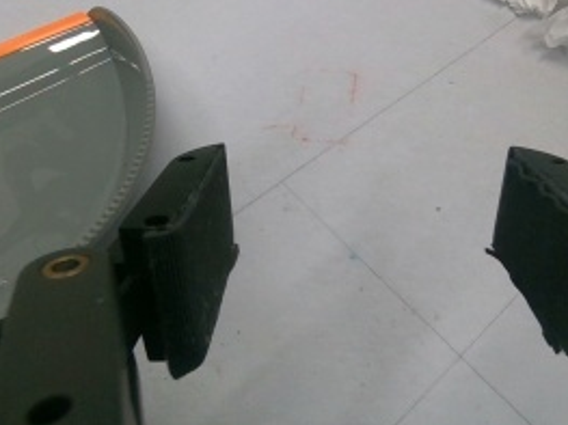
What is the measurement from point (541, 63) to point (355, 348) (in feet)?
0.55

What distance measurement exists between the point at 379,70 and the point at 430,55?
2.8cm

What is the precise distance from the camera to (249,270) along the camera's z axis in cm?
17.0

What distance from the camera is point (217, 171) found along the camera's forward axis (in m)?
0.10

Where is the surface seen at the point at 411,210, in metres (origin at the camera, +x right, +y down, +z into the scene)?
(0.050, -0.001, 0.178)

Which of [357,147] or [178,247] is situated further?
[357,147]

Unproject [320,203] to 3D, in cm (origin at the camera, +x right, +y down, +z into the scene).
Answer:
(1.5, -0.3, 18.2)

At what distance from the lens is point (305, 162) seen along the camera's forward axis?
192 millimetres

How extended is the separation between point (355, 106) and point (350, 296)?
0.09 meters

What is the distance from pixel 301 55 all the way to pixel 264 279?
0.12 m

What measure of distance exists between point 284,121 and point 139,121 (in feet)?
0.19

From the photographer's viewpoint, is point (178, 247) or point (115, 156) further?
point (115, 156)

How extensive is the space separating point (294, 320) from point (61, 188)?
105 millimetres

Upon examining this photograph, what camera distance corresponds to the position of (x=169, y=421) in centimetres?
14.6

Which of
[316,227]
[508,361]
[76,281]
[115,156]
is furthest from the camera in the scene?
[115,156]

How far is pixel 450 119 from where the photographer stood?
0.20m

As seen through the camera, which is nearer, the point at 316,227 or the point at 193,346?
the point at 193,346

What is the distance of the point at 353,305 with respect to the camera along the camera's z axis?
0.16m

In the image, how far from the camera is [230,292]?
6.53 inches

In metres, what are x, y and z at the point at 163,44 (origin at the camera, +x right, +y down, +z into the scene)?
(-0.057, -0.080, 0.233)

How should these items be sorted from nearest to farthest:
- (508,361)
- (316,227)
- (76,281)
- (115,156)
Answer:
(76,281)
(508,361)
(316,227)
(115,156)

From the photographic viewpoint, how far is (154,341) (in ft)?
0.28

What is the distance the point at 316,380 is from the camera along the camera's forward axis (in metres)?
0.15
